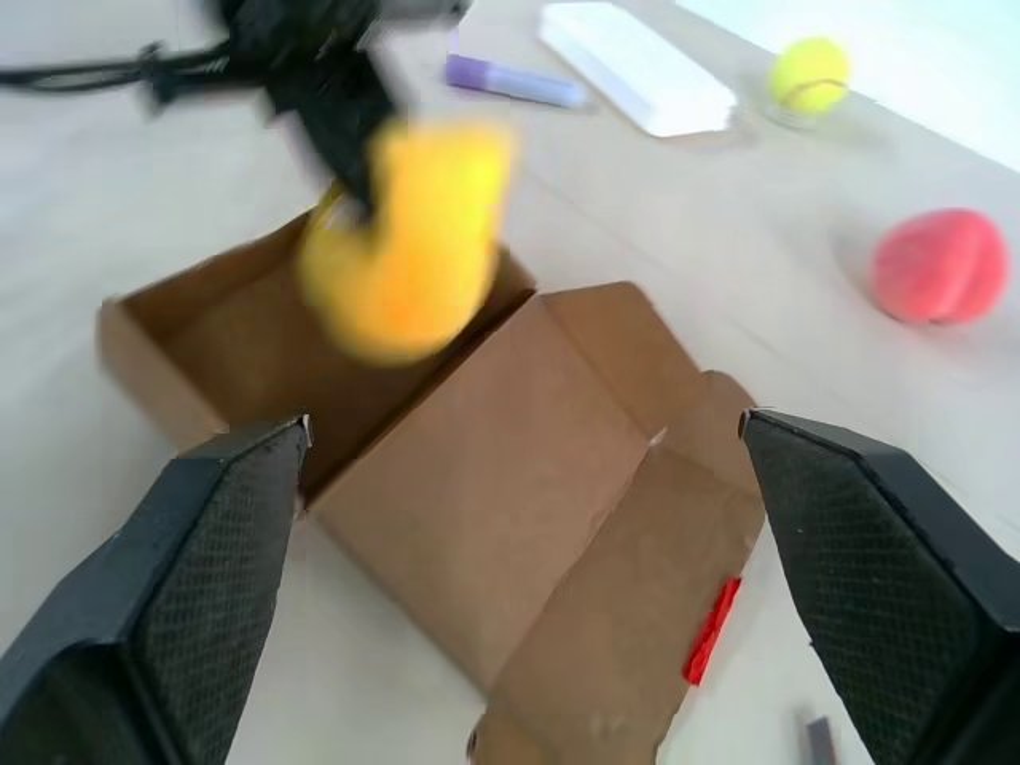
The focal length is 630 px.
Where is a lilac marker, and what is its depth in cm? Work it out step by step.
Position in the image: (515, 78)
Endpoints: (446, 69), (585, 96)
Span in pixels = √((585 - 446)² + (96 - 69)²) = 142 px
Actual span ≈ 11.4 cm
Depth = focal length · actual span / span in pixels = 630 · 11.4 / 142 = 50.6 cm
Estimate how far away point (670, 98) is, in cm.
49.9
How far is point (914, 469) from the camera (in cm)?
7.2
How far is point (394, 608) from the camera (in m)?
0.215
